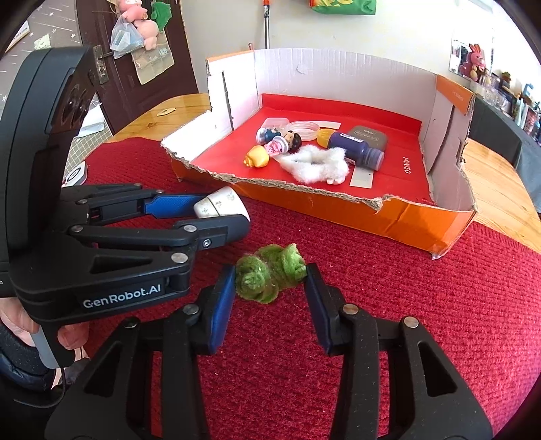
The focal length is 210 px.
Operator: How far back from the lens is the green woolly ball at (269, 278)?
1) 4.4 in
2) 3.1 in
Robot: 1
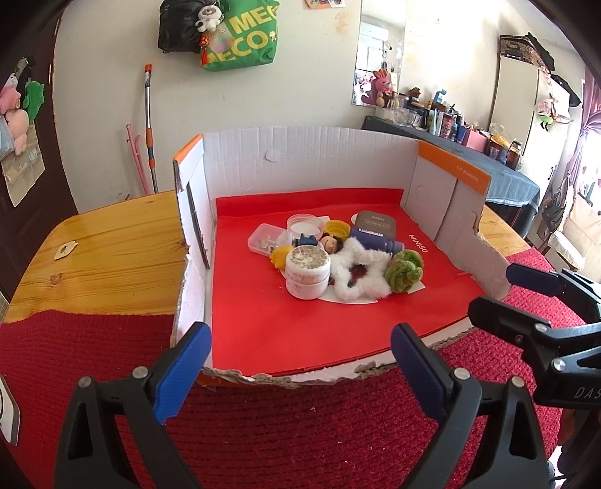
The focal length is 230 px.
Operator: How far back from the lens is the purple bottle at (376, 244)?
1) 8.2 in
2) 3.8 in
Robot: 1
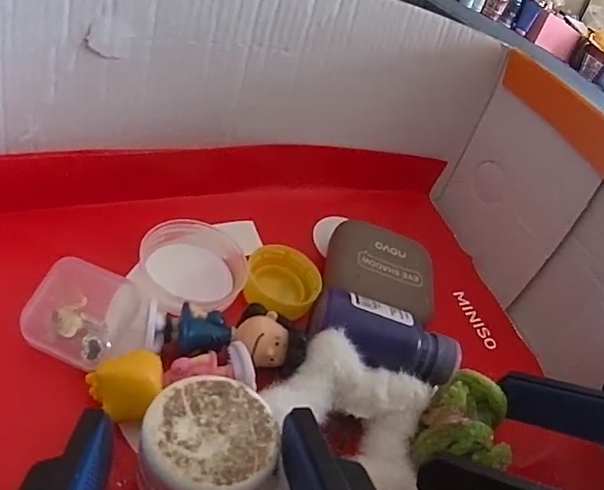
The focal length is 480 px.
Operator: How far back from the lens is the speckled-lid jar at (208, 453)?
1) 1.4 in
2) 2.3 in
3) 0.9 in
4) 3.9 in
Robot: 4
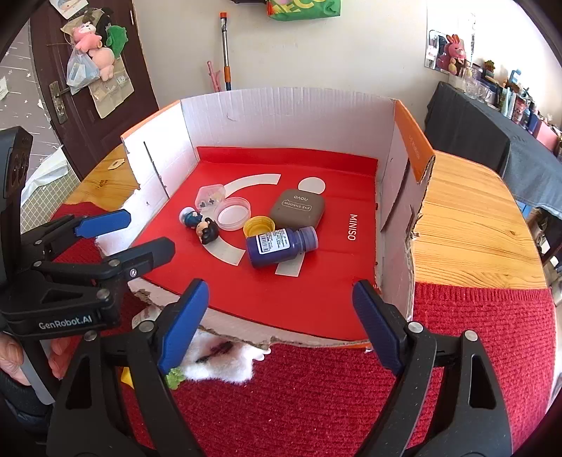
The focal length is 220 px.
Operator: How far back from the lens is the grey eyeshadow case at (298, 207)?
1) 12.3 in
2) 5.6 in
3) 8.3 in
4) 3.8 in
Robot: 3
